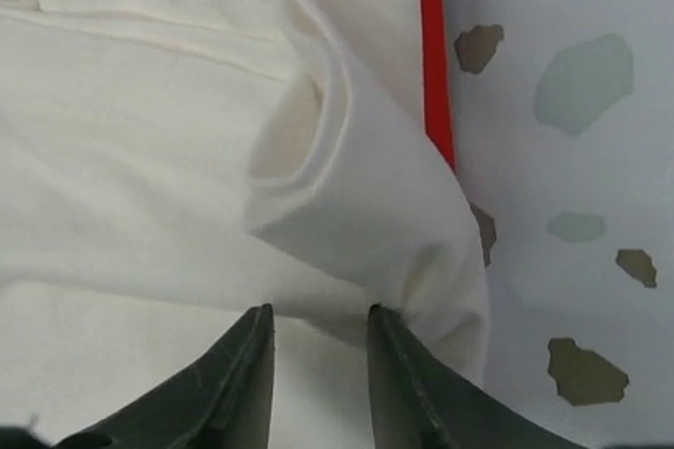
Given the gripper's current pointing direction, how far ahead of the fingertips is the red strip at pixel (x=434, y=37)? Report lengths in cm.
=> Along the tool axis, the red strip at pixel (x=434, y=37) sits beyond the tool tip by 3.7 cm.
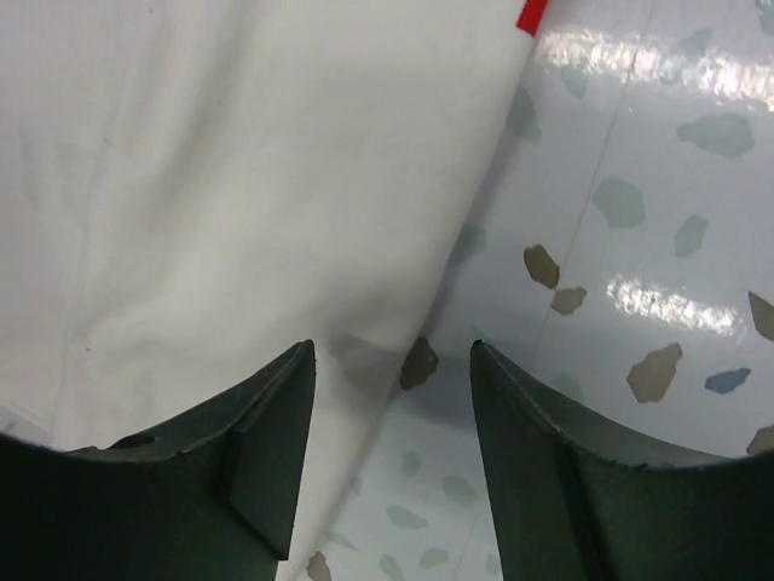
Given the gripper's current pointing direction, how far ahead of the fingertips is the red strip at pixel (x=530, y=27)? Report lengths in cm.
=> Along the tool axis, the red strip at pixel (x=530, y=27) sits beyond the tool tip by 4.2 cm.
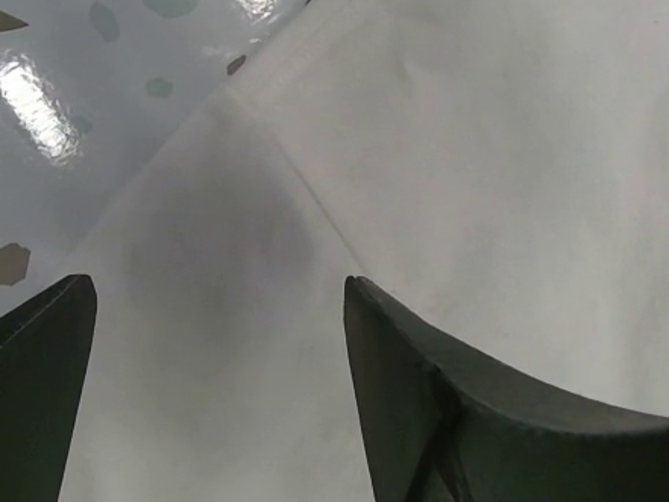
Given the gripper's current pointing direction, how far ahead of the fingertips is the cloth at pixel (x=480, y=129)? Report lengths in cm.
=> Along the tool axis, the cloth at pixel (x=480, y=129) sits beyond the tool tip by 5.2 cm.
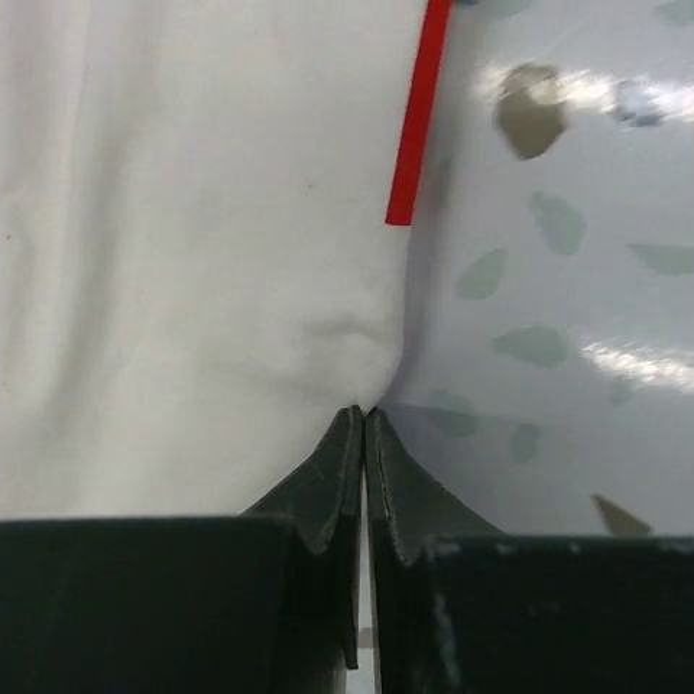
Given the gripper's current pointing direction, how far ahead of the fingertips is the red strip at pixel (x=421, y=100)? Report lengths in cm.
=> Along the tool axis, the red strip at pixel (x=421, y=100) sits beyond the tool tip by 4.1 cm.
